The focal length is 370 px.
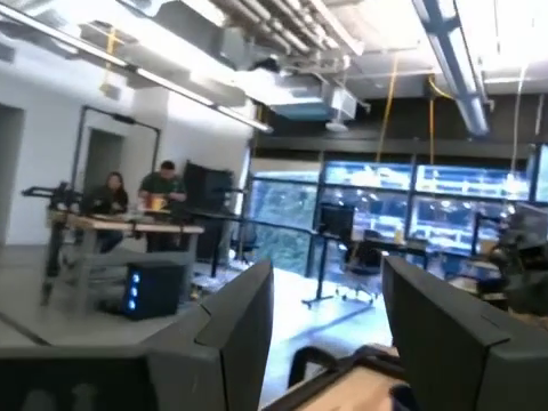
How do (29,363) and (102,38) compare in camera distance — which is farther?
(102,38)

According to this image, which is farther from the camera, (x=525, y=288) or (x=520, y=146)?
(x=520, y=146)

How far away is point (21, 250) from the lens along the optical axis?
17.120 feet

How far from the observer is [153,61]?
489.7cm

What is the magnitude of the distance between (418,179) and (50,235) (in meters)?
4.29

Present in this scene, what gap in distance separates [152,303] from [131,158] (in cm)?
246.1

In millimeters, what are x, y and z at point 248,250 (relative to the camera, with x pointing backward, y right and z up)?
(-5900, -398, -716)

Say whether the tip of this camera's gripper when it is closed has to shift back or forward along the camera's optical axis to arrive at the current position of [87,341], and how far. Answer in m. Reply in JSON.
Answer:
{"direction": "forward", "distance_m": 2.673}

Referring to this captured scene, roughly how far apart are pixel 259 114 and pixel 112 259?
3.45 m

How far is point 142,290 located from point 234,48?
9.564ft

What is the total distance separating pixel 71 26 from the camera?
4.18 m

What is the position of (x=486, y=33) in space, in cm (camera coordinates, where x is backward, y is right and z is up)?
(-364.4, 217.1, 175.2)

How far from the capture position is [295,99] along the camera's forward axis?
17.718 feet

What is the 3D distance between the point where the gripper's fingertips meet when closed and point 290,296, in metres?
4.83

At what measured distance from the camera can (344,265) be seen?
505.4 cm

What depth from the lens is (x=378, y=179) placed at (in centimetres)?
514.5

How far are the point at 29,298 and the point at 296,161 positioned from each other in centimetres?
380.5

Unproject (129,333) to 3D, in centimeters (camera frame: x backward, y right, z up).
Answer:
(-302.8, -116.4, -104.0)

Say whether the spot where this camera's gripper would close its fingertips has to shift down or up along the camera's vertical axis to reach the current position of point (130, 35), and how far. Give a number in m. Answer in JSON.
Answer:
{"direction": "up", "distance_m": 1.963}

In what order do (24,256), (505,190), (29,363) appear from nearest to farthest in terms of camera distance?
(29,363), (505,190), (24,256)

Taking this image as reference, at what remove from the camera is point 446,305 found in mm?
72

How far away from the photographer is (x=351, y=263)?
4980 millimetres

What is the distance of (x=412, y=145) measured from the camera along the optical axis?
5.08 m

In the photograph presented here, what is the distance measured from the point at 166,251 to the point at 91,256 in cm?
78.0

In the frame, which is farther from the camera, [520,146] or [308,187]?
[308,187]

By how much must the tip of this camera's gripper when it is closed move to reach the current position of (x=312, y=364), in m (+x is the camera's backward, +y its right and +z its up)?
(-0.624, 0.062, -0.299)

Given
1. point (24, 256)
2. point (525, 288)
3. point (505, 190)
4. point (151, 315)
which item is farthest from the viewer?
point (24, 256)
